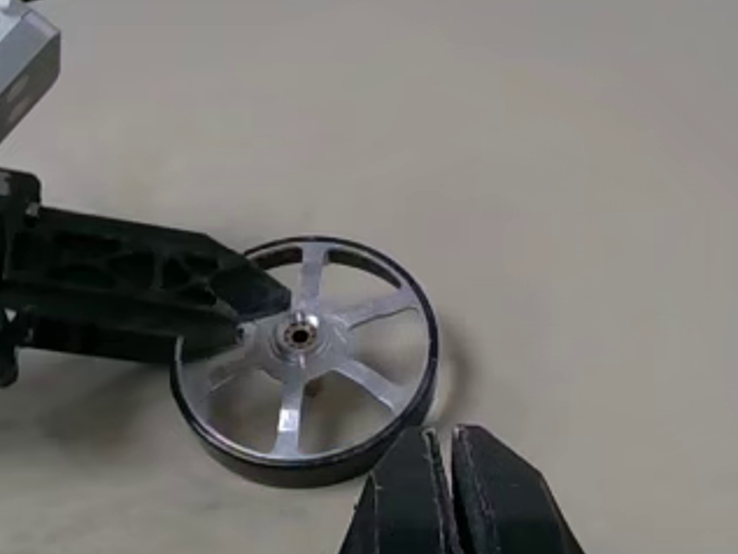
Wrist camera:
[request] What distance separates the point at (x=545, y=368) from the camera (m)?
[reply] 0.276 meters from the camera.
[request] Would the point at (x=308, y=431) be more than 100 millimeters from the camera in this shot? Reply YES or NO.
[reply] YES
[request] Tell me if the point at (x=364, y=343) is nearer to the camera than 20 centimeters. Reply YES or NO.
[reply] NO
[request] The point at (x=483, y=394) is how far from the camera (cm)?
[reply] Depth: 26.8 centimeters.
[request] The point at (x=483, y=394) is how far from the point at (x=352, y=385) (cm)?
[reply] Around 3.9 centimeters, point to point.
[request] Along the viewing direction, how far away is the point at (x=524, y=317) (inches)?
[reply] I'd say 11.6 inches.
